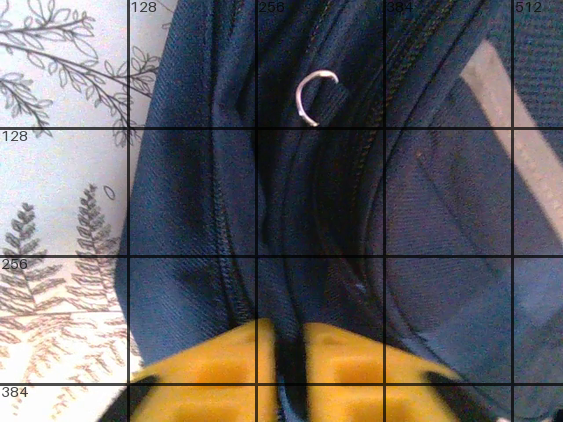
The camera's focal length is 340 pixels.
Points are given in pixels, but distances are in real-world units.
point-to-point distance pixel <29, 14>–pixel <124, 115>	34 millimetres
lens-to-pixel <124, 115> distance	112 millimetres
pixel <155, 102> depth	101 millimetres
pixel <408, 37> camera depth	111 millimetres
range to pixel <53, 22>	96 millimetres
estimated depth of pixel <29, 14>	92 millimetres
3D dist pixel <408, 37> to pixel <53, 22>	107 millimetres
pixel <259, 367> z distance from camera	67 millimetres
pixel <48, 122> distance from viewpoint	99 millimetres
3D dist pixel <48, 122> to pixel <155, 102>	31 millimetres
